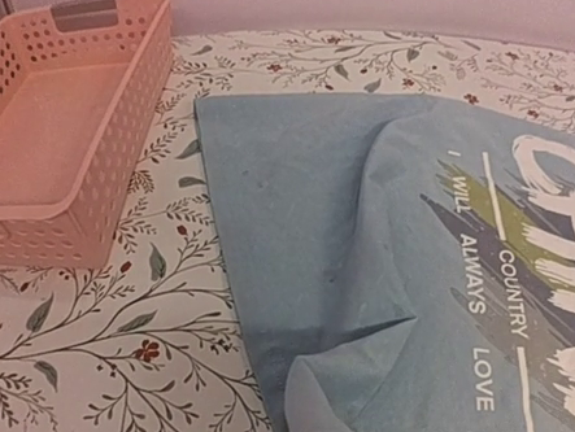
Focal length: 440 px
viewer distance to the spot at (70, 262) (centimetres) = 29
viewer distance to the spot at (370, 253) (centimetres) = 31
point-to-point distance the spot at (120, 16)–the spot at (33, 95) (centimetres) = 13
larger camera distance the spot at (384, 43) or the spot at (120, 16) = spot at (384, 43)
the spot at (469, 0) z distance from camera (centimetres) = 51
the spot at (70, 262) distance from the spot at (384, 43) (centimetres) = 42
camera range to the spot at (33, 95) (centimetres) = 43
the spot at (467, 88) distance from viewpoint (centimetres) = 45
